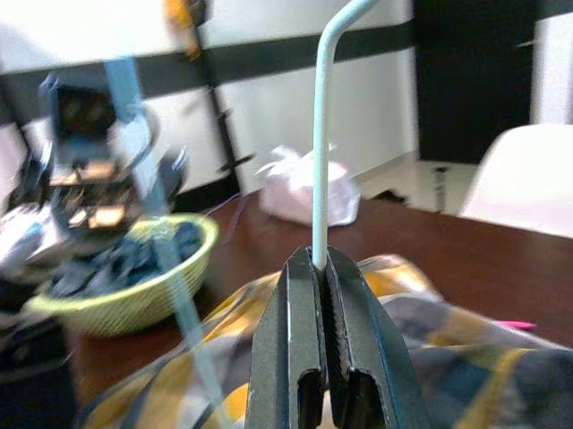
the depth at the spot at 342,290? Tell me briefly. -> Roughly 8.2 cm from the viewpoint.
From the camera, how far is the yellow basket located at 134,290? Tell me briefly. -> Close to 47.7 cm.
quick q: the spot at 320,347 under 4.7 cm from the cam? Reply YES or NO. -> NO
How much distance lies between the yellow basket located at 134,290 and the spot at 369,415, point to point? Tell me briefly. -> About 46.9 cm, straight-line.
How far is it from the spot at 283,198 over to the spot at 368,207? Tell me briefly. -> roughly 19.8 cm
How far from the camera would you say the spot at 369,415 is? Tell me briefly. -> It's roughly 6.4 cm from the lens.
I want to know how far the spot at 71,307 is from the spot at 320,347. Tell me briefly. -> ~49.6 cm
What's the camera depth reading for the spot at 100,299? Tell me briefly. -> It's roughly 46.1 cm from the lens.
